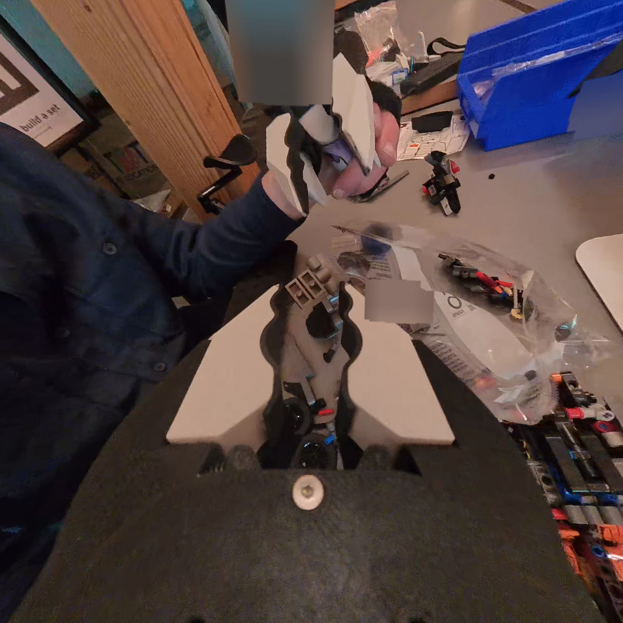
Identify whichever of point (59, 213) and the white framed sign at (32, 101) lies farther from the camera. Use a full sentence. When point (59, 213) and the white framed sign at (32, 101) are compared by camera distance, the farther is the white framed sign at (32, 101).
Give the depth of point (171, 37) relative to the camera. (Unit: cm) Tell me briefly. Looking through the camera, point (171, 37) is about 48.7 centimeters away.
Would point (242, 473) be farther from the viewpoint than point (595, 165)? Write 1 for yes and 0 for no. 0
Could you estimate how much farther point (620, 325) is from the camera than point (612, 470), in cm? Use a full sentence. Along the depth axis, point (620, 325) lies beyond point (612, 470) by 8.8 centimeters.
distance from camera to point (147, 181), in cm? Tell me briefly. The distance from the camera to point (147, 181) is 251.8 centimeters.
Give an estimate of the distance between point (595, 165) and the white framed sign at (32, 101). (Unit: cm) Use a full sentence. Measured in 3D, the distance from point (595, 165) to the white framed sign at (32, 101) is 99.3 centimeters.
